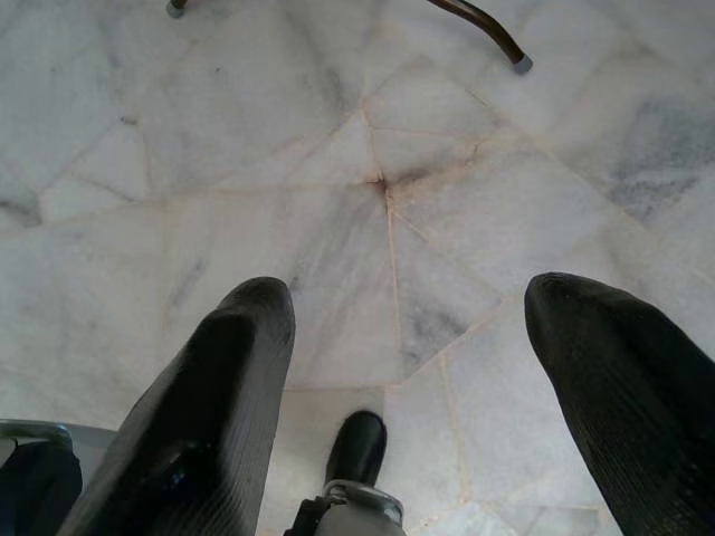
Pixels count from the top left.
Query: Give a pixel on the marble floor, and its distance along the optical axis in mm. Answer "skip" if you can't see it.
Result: (x=380, y=189), 727 mm
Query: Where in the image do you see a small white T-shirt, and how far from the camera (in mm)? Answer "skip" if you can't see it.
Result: skip
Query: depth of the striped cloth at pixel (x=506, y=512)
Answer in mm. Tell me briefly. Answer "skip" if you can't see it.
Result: skip
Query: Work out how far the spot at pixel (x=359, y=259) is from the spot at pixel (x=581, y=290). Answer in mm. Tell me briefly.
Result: Roughly 624 mm in a straight line.
